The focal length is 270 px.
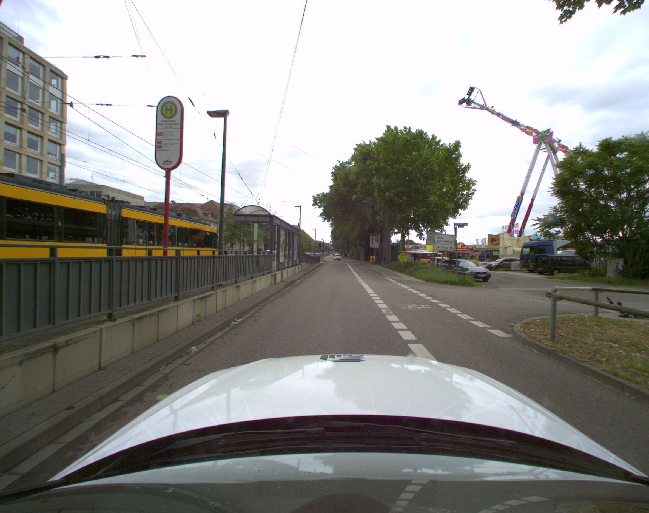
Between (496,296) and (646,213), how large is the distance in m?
15.3

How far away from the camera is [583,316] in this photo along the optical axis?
6.39 meters

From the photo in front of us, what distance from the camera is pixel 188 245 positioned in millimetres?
19707

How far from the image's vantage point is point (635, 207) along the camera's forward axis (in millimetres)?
17350

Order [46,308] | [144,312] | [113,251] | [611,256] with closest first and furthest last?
1. [46,308]
2. [113,251]
3. [144,312]
4. [611,256]

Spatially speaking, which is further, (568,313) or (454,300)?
(454,300)

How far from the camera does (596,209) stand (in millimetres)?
17161

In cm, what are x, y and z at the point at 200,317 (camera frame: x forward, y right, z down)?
(552, -249, 120)

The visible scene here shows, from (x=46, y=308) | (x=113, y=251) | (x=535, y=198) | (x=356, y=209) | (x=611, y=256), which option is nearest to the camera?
(x=46, y=308)

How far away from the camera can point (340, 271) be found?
2293cm

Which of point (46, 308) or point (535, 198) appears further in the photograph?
point (535, 198)

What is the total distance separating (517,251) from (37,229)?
1680 inches

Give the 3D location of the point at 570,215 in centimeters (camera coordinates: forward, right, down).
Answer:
(1913, 1866, -307)

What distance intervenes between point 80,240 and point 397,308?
42.9ft

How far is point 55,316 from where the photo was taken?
2.96 meters

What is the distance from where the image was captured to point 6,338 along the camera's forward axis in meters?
2.56

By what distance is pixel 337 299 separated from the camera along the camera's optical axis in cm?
871

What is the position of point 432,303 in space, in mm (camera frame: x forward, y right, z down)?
(7975, 3309, 1406)

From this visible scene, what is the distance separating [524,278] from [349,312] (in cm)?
1922

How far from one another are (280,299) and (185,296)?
3709 mm

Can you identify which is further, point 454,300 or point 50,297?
point 454,300

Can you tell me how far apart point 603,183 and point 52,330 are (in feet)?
82.3

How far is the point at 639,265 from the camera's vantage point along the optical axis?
16.1 m
